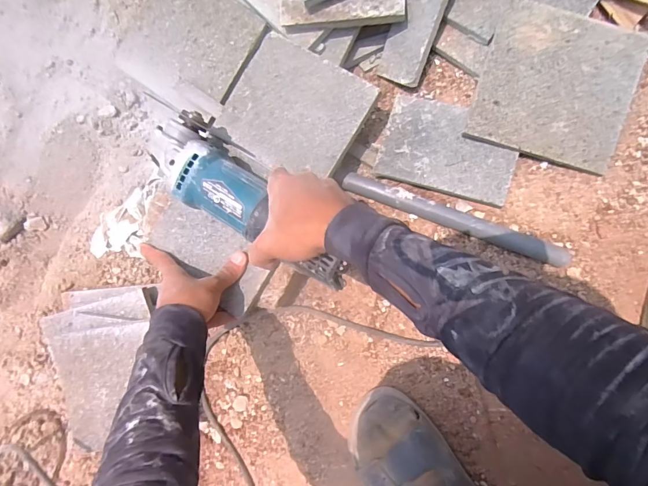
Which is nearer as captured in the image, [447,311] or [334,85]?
[447,311]

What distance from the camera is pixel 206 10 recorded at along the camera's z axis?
47.1 centimetres

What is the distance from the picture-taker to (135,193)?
19.99 inches

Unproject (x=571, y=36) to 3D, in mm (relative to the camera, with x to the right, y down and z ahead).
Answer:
(264, -220, 416)

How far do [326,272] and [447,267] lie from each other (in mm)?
126

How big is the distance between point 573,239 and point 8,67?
74.9 cm

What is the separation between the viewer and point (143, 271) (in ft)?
1.75

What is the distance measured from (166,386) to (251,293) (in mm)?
159

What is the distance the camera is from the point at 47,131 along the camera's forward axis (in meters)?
0.52

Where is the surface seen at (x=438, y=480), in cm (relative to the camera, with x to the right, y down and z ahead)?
(12.0, 25.0, 41.0)

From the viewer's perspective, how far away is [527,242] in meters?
0.43

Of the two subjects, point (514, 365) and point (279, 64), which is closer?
point (514, 365)

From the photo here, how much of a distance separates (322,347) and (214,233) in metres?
0.20

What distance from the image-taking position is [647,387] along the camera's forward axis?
0.18 m

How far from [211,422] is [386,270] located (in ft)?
1.31

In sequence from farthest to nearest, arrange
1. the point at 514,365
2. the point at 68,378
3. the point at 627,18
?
1. the point at 68,378
2. the point at 627,18
3. the point at 514,365

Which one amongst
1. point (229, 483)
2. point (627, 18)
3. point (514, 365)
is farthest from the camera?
point (229, 483)

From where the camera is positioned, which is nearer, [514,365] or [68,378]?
[514,365]

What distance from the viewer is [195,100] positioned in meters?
0.47

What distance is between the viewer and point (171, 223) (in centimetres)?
46.8

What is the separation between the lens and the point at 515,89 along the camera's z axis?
42.0 centimetres

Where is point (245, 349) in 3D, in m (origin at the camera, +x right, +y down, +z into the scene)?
(-0.106, 0.143, 0.525)

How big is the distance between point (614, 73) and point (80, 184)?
667 millimetres
